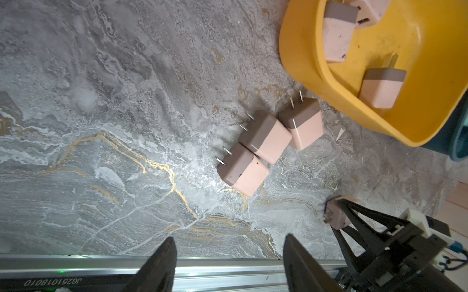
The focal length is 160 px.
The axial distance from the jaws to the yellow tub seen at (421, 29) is 20.3 centimetres.
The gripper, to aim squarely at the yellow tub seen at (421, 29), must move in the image up.
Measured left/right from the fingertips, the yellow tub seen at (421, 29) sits 25.9 centimetres right.
